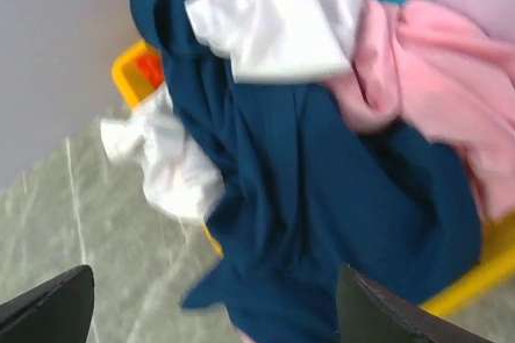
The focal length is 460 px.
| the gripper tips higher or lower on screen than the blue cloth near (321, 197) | lower |
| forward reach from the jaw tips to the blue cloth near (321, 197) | 0.14 m |
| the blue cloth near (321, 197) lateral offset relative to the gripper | 0.07 m right |
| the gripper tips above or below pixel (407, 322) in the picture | above |
